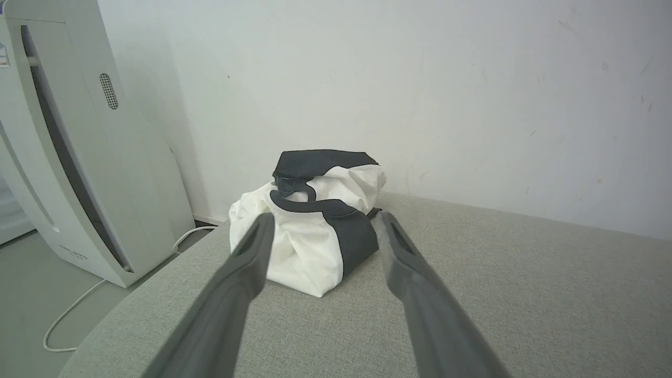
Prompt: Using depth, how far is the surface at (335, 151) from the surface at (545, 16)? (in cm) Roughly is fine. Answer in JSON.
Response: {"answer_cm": 46}

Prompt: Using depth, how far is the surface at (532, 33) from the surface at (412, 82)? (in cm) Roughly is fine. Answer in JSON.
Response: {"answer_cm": 23}

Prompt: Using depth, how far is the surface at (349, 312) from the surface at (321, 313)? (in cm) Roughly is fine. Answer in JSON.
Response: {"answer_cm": 3}

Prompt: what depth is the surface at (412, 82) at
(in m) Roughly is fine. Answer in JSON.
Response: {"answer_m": 0.57}

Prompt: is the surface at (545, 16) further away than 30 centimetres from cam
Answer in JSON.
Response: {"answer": true}

